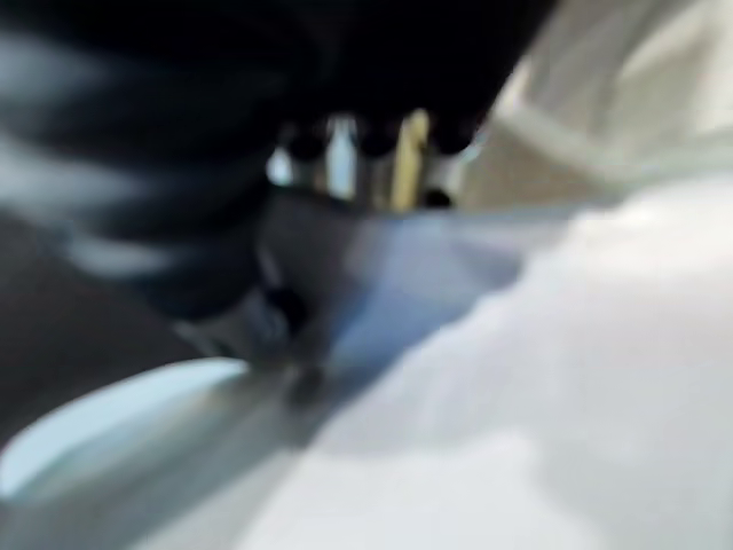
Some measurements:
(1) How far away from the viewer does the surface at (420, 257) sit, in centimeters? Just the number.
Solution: 10.4
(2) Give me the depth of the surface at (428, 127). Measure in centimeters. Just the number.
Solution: 9.0
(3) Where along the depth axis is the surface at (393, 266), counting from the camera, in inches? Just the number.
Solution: 4.0
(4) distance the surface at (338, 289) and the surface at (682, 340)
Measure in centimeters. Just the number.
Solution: 8.3
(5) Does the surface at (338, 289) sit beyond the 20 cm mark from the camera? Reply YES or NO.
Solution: NO
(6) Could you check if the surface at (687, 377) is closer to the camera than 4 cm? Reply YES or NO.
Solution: NO
